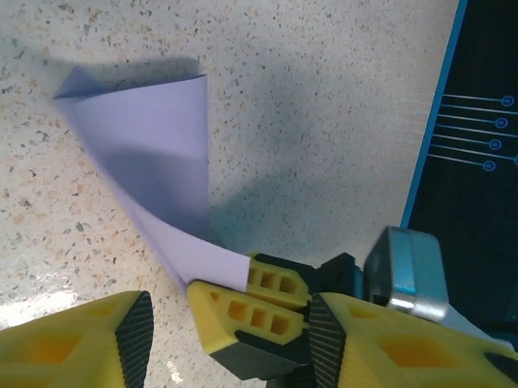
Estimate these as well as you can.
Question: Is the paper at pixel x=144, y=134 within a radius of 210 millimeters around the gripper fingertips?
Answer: Yes.

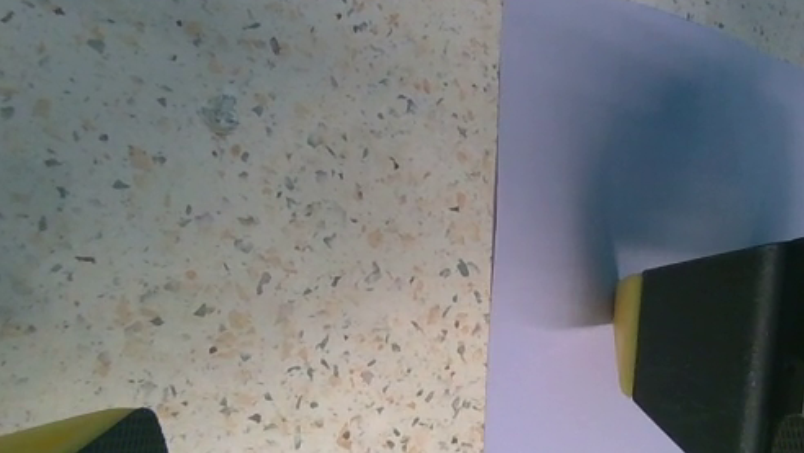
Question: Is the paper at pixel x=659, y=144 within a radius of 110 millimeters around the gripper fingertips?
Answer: No.

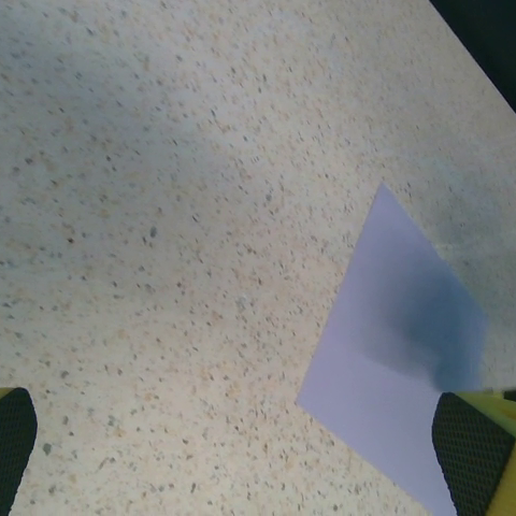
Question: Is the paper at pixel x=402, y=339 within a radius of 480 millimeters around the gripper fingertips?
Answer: Yes.

